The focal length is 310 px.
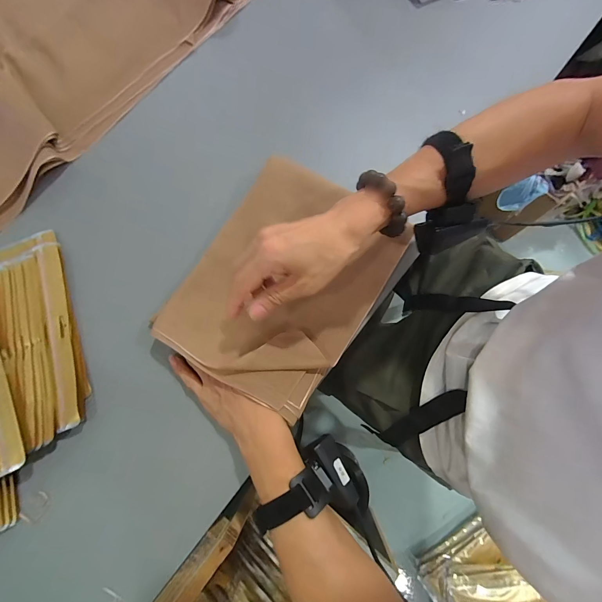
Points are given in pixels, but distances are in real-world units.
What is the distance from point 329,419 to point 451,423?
2.065 feet

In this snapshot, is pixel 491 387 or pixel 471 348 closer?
pixel 491 387

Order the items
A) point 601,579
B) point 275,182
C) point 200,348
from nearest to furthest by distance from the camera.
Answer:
point 601,579 → point 200,348 → point 275,182

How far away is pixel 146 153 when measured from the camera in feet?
1.71

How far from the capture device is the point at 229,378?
333mm

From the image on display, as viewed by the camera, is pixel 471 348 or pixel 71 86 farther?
pixel 71 86

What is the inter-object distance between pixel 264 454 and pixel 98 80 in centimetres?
60.6

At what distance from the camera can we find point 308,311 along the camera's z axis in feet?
1.25

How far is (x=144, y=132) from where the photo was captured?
1.683ft

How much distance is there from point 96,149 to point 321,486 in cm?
57.0

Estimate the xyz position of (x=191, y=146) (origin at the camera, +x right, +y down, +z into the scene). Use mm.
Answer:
(-200, -283, 559)

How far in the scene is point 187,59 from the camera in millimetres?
515

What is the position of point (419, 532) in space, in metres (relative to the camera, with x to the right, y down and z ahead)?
(0.351, 0.683, 0.901)

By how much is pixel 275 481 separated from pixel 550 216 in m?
1.29

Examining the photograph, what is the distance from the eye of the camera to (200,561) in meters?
0.34

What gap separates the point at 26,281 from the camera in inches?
15.83

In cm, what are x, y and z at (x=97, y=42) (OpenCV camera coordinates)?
(-32.5, -41.4, 48.8)

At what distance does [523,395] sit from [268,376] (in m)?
0.28

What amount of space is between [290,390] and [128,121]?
1.644ft

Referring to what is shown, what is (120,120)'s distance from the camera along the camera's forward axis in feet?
1.61

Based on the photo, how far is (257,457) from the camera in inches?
12.01

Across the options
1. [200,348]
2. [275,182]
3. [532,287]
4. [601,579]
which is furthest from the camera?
[532,287]

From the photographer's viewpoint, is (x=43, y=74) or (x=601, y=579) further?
(x=43, y=74)
